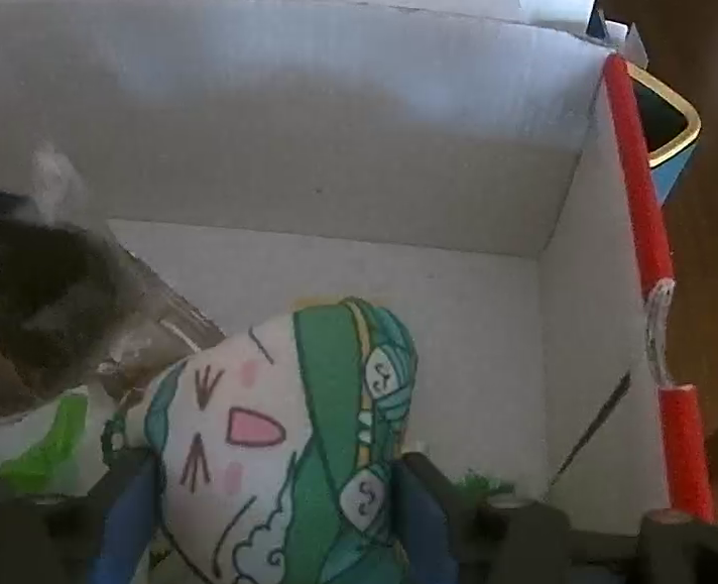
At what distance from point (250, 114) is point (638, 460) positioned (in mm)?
178

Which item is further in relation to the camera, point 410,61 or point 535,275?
point 535,275

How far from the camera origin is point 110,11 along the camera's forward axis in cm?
23.3

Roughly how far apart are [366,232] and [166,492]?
7.50 inches

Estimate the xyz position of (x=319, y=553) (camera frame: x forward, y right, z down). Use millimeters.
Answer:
(125, -6, 45)

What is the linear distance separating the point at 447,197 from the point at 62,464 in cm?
17.9

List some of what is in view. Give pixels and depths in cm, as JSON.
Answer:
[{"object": "green cartoon-face plush", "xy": [296, 452], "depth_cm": 12.9}]

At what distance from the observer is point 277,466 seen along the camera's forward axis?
12.8 centimetres

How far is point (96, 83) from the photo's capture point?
0.256 meters

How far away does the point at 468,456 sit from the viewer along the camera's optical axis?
258 millimetres

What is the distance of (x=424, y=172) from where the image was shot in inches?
11.02

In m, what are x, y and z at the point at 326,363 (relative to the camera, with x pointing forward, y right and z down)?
(0.137, -0.006, 0.013)

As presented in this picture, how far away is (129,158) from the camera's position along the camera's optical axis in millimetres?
284

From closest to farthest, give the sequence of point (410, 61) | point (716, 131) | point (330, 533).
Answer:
point (330, 533), point (410, 61), point (716, 131)

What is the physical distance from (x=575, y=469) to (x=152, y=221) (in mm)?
198

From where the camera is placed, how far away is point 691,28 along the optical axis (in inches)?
71.99

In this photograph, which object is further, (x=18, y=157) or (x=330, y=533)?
(x=18, y=157)

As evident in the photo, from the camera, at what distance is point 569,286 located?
25.9 centimetres
